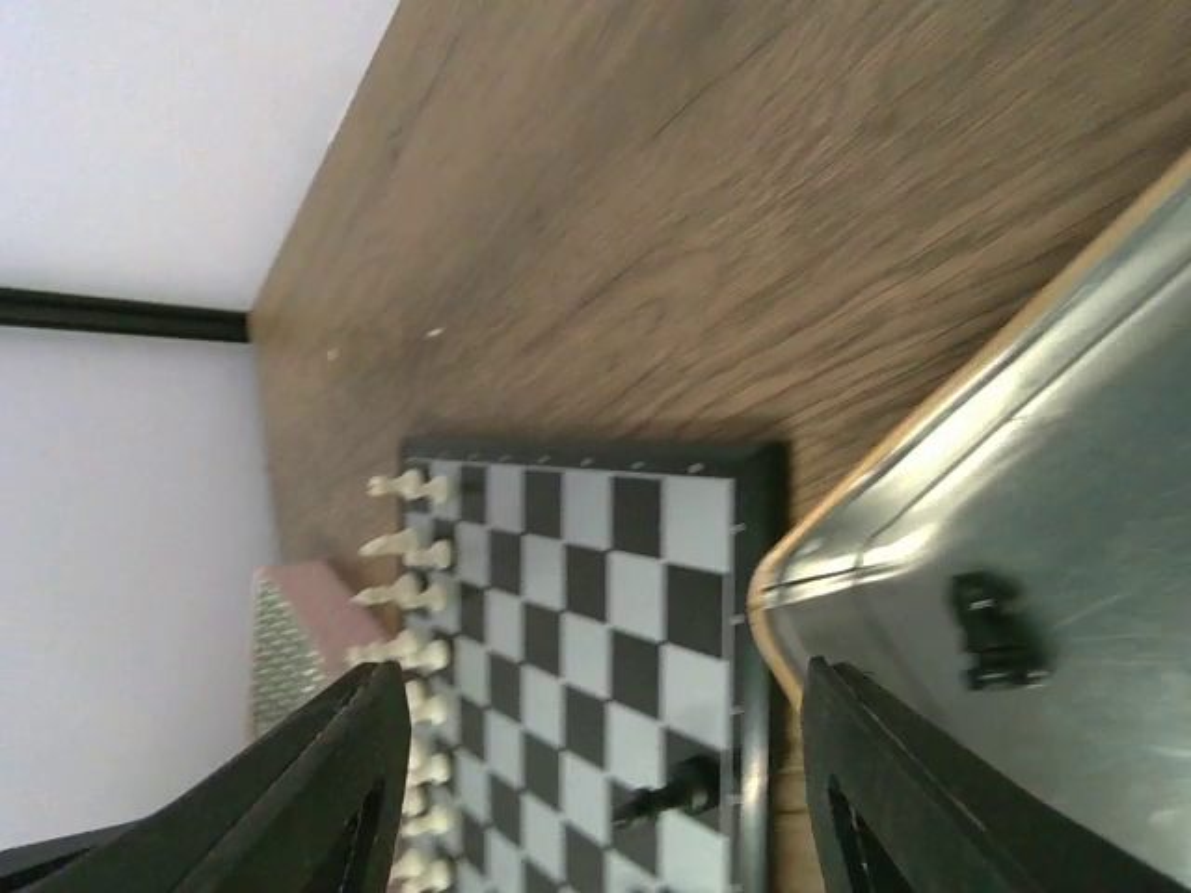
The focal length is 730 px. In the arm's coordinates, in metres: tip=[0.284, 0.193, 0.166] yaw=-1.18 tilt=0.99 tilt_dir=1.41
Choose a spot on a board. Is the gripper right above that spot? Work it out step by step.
Board: at (605, 665)
Spot straight below the gripper: (1061, 588)
Offset right in the picture ≈ -0.165 m
Offset up in the picture ≈ -0.054 m
Picture right, in the arm's axes = (cos(yaw), sin(yaw)) = (cos(-1.18), sin(-1.18)) = (0.381, -0.925)
Picture up, in the arm's axes = (-sin(yaw), cos(yaw)) = (0.925, 0.381)
Move = offset right · picture right + offset up · picture up = -0.165 · (0.381, -0.925) + (-0.054) · (0.925, 0.381) = (-0.113, 0.132) m
Goal = tip + move = (0.284, 0.193) + (-0.113, 0.132) = (0.171, 0.325) m
Length of the move = √((-0.113)² + 0.132²) = 0.174 m
Lined up (within 0.02 m)? 0.174 ≥ 0.02, so no
